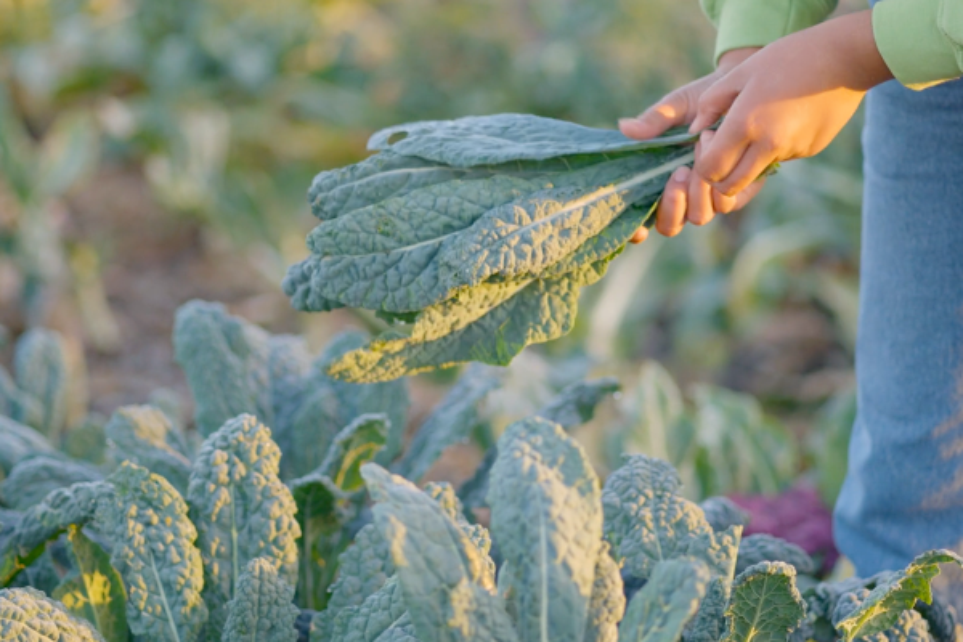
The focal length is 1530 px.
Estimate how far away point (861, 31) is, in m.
1.06
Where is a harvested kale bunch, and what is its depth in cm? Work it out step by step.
Position in the image: (474, 233)
Opposite edges: (294, 304), (692, 153)
Span in pixels = √((692 - 294)² + (304 - 153)²) = 426 px
Real span ≈ 31.0 cm
Distance from the camera = focal length × real span / span in pixels = 1530 × 31.0 / 426 = 111.3 cm
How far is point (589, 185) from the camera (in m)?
1.12
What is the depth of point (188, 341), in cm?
135.2
